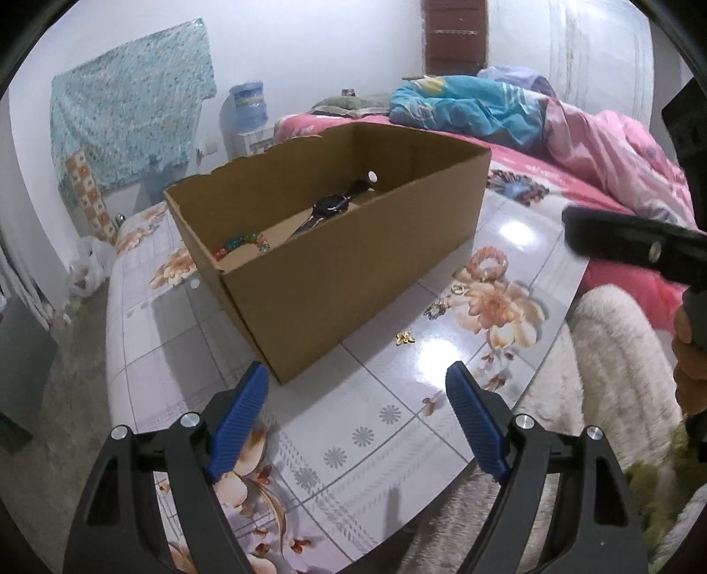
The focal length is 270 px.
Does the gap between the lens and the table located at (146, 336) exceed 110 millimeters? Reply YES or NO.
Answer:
YES
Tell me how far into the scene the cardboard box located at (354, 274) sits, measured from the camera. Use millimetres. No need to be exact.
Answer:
The range from the camera to the cardboard box located at (354, 274) is 181 millimeters.
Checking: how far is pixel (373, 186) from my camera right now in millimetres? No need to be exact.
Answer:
The distance from the camera to pixel (373, 186) is 415 millimeters.
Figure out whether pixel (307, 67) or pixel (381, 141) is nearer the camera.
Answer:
Of pixel (381, 141) and pixel (307, 67), the lower depth value goes to pixel (381, 141).
